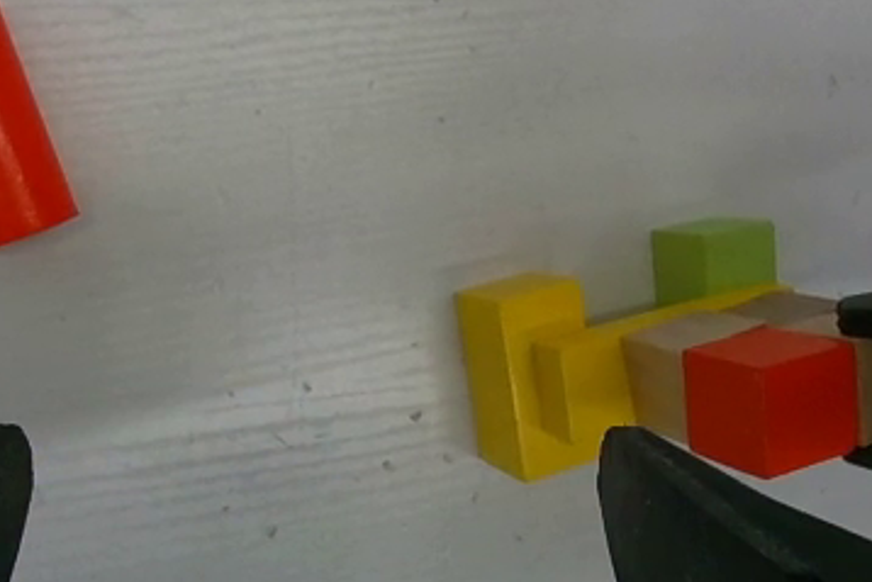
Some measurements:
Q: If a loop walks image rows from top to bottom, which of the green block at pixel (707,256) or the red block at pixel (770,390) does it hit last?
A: the red block
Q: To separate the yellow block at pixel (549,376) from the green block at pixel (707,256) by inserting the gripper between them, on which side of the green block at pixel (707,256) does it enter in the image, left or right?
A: left
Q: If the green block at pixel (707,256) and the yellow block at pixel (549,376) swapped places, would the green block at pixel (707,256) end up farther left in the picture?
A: yes
